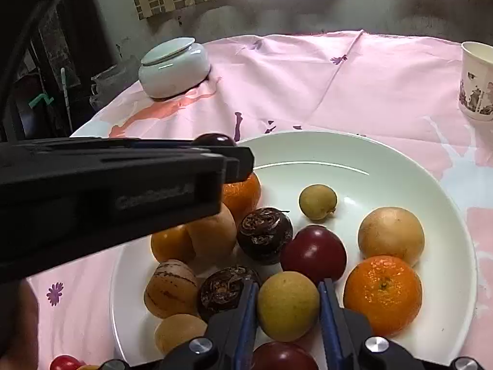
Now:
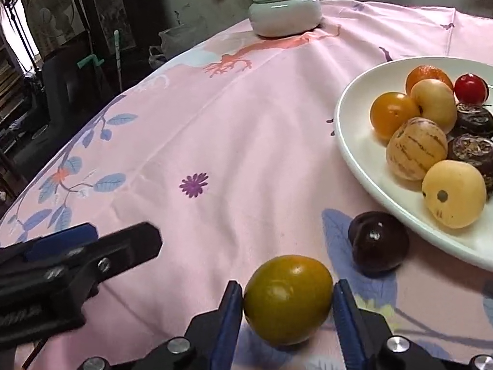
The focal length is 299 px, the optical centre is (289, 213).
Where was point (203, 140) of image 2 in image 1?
hidden
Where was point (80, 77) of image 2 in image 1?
[35, 112]
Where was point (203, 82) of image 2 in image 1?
hidden
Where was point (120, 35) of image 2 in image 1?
[67, 72]
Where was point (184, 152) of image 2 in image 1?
hidden
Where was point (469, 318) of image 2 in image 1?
out of view
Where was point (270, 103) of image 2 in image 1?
hidden
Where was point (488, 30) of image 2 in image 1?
[393, 55]
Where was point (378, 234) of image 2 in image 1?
out of view
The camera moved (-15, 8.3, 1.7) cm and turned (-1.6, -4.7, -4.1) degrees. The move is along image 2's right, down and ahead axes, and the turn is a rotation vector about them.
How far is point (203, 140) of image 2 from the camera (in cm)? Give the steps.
Same point in image 1: hidden, so can't triangulate
Depth ≈ 27.3 cm
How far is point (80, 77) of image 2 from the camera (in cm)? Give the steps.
Same point in image 1: (35, 112)
Lens distortion: too large to triangulate
Depth ≈ 138.6 cm
